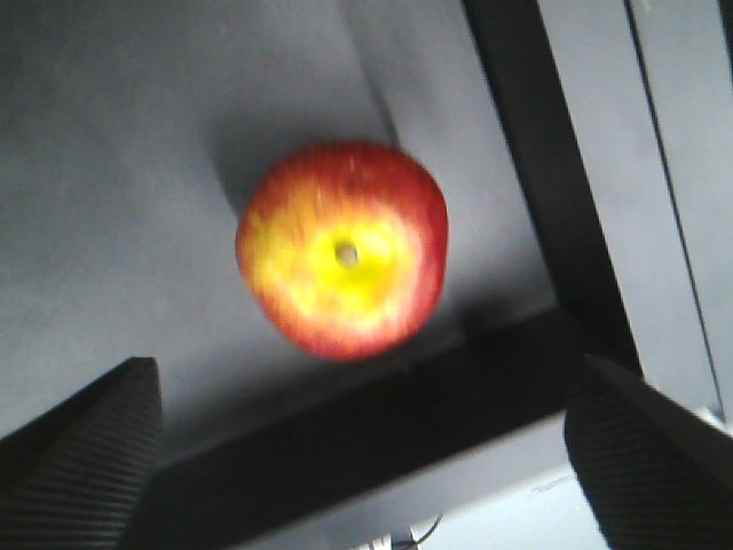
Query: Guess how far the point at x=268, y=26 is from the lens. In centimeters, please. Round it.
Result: Maybe 22 cm.
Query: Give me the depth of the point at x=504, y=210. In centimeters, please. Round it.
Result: I'd say 25 cm.
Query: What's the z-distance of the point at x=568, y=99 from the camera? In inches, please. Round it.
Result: Depth: 7 in.
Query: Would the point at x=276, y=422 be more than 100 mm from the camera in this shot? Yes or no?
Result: yes
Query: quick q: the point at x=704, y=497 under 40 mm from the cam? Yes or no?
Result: no
